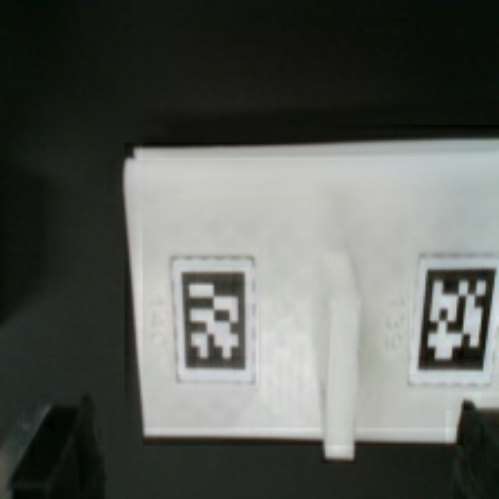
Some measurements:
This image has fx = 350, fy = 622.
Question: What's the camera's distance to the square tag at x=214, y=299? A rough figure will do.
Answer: The depth of the square tag at x=214, y=299 is 11 cm.

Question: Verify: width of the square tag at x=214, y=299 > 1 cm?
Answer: Yes

